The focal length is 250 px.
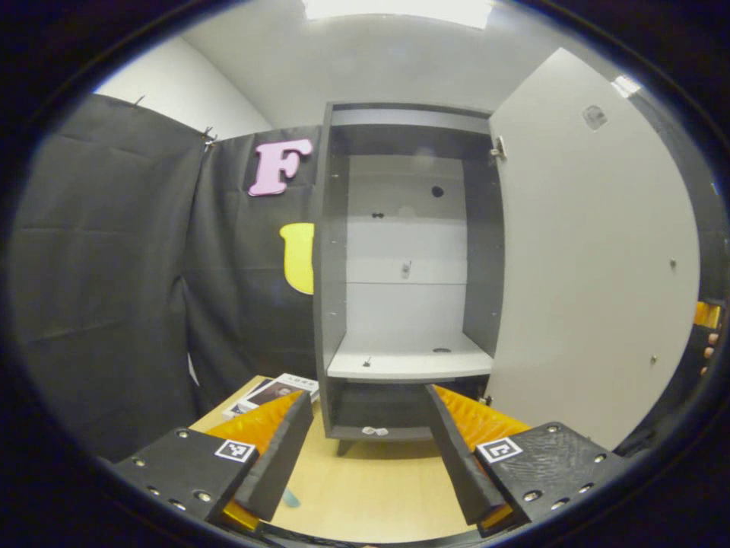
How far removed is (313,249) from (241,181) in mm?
852

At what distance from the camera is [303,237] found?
92.8 centimetres

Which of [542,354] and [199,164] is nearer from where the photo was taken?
[542,354]

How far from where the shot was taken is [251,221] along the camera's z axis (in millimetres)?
948

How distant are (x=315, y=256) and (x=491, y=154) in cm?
43.6

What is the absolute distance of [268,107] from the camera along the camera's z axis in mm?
2126

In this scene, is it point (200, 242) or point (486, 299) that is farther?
point (200, 242)

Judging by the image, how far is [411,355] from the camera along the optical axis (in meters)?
0.524

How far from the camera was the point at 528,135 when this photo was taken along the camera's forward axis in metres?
0.271

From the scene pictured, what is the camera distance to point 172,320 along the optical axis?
2.630ft

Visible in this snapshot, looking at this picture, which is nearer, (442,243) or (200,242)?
(442,243)

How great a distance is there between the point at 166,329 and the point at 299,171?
99.5 cm

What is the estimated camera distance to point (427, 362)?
0.475 m

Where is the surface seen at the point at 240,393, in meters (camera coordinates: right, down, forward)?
(-0.493, 0.534, 0.759)

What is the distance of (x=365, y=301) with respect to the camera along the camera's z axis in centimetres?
71.7

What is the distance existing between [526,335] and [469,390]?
325 millimetres

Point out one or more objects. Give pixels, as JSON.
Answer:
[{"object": "grey cabinet", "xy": [331, 304]}, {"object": "wooden table", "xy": [384, 495]}]

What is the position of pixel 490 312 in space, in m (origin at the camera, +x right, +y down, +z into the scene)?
(0.291, 0.100, 0.502)
